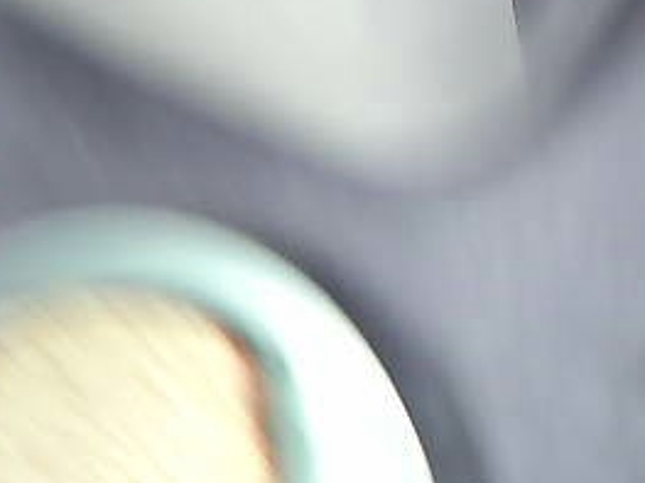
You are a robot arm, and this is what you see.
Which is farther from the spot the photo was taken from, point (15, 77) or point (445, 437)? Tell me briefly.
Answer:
Point (15, 77) is further.
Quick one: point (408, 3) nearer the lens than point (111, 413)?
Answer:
Yes
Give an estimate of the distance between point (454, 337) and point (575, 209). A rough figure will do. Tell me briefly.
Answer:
Roughly 0.05 meters.
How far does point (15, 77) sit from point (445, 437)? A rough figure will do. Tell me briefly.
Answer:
About 0.20 meters.
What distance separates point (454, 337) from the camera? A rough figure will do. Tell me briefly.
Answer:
0.33 meters or so.
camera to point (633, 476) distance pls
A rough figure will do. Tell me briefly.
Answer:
The camera is 0.30 meters from point (633, 476).
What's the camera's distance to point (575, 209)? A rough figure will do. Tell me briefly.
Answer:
Roughly 0.33 meters.
